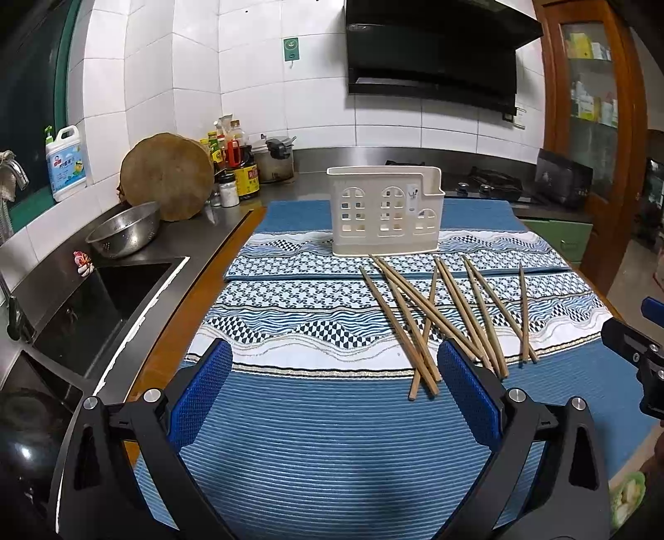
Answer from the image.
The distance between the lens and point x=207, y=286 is thirty-nine centimetres.
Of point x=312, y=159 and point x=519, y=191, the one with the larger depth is point x=312, y=159.
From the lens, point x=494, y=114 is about ninety-nine centimetres away.
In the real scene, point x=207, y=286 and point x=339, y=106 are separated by one hundred five centimetres, point to point.
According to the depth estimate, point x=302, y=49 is eighty-six centimetres from the camera.
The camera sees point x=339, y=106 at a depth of one hundred three centimetres.
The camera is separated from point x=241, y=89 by ninety-six centimetres.
